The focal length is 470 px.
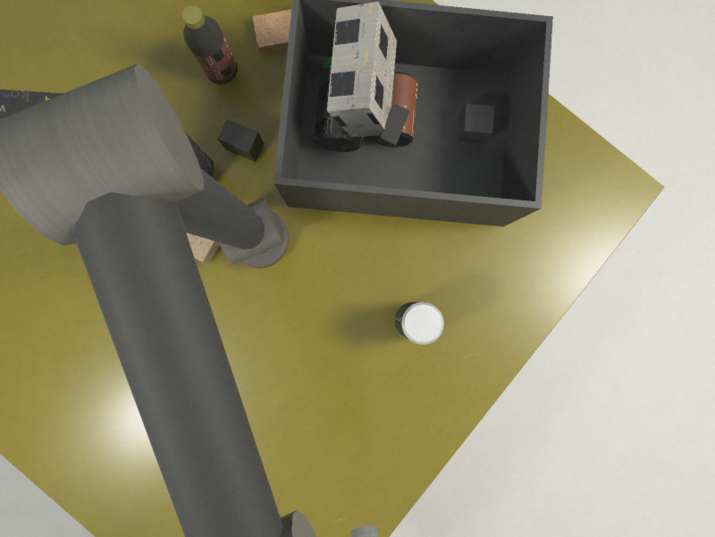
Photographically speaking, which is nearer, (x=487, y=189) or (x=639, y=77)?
(x=487, y=189)

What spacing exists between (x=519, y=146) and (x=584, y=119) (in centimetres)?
107.2

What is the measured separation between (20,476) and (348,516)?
1.324 meters

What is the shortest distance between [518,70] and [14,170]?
0.807m

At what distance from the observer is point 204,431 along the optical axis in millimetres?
288

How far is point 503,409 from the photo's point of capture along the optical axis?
1.587 metres

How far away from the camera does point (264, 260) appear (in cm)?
82.1

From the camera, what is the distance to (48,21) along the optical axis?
0.880 metres

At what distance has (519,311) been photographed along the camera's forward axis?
0.859 meters

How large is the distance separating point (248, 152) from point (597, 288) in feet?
4.359

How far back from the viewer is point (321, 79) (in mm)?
815

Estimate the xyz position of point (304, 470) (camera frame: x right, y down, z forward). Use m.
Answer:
(-0.094, 0.357, 0.831)

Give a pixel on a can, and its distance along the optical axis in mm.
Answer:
[419,322], 732 mm

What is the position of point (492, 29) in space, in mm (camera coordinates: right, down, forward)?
(217, -383, 752)

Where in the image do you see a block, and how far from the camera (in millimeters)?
(240, 140), 812 millimeters

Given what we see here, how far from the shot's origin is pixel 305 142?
870 mm

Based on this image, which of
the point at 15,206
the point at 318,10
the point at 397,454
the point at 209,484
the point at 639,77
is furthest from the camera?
the point at 639,77

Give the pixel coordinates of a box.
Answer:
[362,70]

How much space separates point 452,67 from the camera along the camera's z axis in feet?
2.892

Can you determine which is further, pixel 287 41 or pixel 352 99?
pixel 287 41
